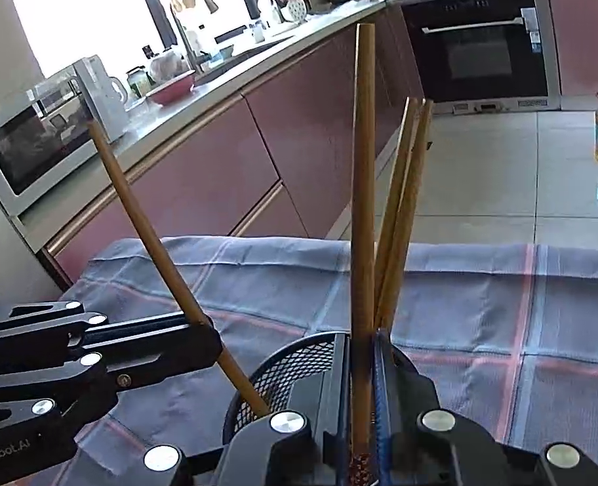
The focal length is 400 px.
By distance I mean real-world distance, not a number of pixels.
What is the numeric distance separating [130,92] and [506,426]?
161.5 centimetres

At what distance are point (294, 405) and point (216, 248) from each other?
1.314 ft

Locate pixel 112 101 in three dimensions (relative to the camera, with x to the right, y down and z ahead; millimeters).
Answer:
(-527, -383, 985)

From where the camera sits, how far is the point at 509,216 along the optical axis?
54.41 inches

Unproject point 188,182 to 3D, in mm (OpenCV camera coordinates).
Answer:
(-281, -152, 983)

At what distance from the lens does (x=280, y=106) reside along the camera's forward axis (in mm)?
1284

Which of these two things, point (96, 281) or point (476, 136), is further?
point (476, 136)

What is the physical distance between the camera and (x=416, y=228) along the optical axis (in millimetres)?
1554

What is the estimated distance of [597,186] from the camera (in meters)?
1.299

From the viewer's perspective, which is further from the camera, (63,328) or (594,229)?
(594,229)

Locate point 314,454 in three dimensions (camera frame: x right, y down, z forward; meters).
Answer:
(0.002, 0.043, 0.073)

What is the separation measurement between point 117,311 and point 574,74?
7.563 feet

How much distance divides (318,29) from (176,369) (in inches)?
64.34

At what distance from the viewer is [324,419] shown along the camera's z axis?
0.265ft

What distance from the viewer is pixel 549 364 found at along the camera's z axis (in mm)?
204

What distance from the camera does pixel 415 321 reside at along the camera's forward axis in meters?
0.283

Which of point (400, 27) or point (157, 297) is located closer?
point (157, 297)

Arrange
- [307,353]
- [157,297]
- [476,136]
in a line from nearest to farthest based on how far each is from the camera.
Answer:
1. [307,353]
2. [157,297]
3. [476,136]

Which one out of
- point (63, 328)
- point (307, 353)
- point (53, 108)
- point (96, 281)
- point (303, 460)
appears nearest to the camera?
point (303, 460)

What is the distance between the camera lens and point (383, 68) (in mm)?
2001

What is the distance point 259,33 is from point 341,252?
188.6 centimetres

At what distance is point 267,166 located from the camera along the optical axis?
1.244 m

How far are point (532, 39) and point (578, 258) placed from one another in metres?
2.050
